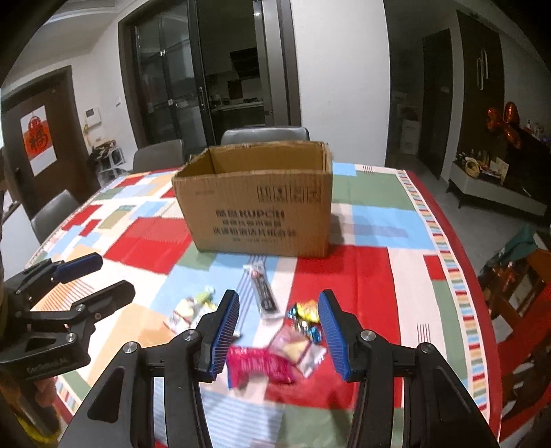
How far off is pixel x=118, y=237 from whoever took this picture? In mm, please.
It's roughly 451 mm from the lens.

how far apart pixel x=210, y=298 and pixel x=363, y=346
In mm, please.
268 mm or so.

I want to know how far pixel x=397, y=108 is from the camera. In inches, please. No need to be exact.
103 in from the camera.

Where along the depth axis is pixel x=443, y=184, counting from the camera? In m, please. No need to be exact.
Somewhere near 2.02 m.

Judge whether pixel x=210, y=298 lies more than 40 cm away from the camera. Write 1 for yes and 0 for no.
0

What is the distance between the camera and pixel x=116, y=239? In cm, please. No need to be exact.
The depth is 44 cm.

